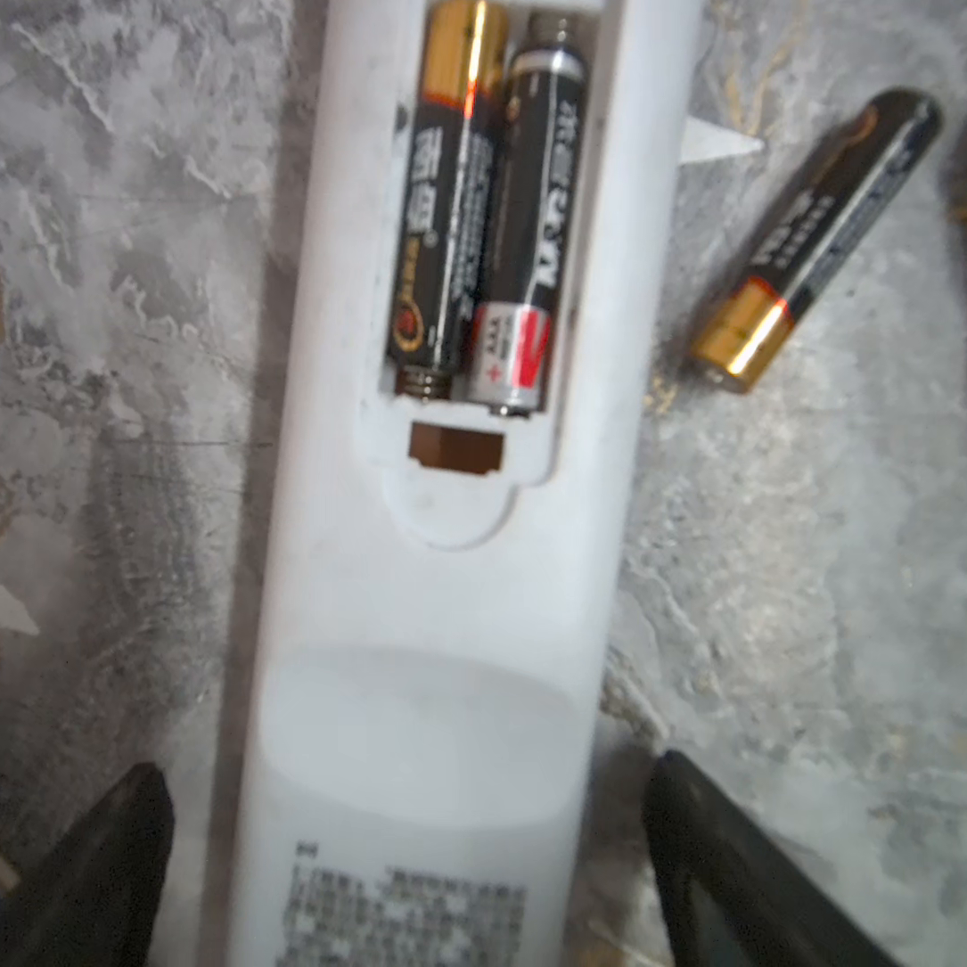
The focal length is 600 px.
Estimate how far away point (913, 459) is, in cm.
9.2
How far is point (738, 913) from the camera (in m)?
0.069
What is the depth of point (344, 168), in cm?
7.6
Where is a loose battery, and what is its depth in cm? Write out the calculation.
Pixel: (817, 238)
Edge pixels: (784, 211), (846, 256)
Apparent size = sqrt((846 - 784)**2 + (256 - 211)**2) = 77 px
Actual size ~ 1.0 cm
Distance = focal length * actual size / apparent size = 600 * 1.0 / 77 = 7.8 cm
